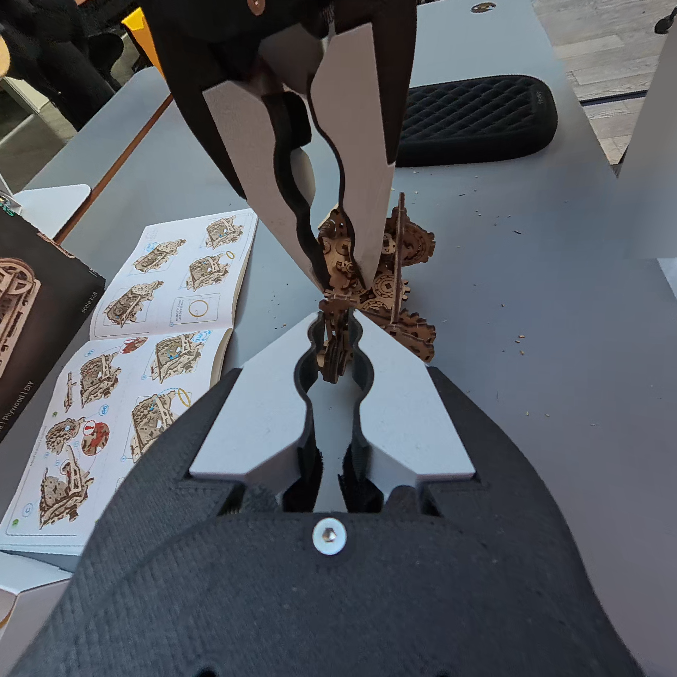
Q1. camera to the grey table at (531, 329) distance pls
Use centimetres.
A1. approximately 18.8 centimetres

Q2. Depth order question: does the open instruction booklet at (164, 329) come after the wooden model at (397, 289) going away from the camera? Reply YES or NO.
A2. YES

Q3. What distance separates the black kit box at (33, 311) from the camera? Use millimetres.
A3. approximately 234 millimetres

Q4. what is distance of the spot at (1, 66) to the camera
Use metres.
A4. approximately 0.303 metres

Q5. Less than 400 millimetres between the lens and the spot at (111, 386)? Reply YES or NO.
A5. YES

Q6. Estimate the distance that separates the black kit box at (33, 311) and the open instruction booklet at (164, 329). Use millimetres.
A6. approximately 103 millimetres

